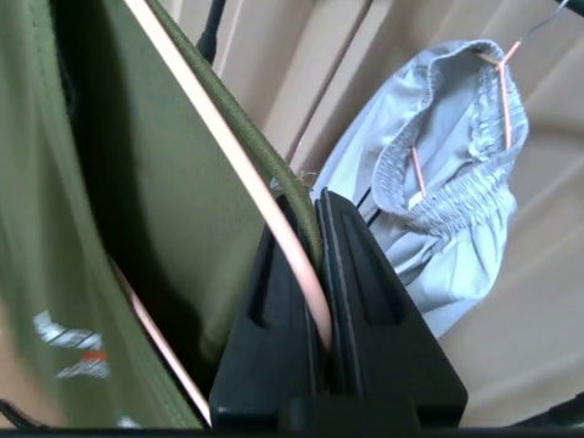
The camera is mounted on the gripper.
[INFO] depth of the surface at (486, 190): 33.0 cm
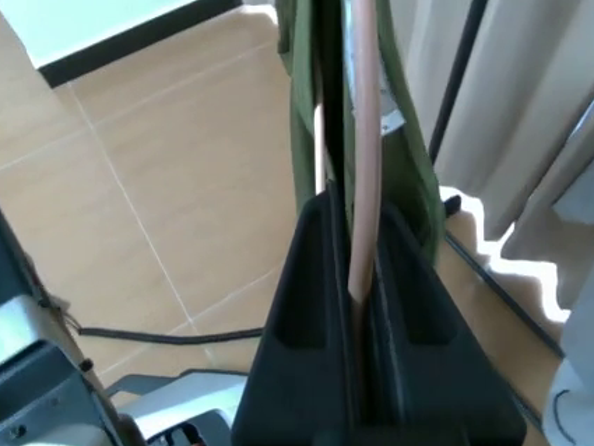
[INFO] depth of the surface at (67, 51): 162.4 cm
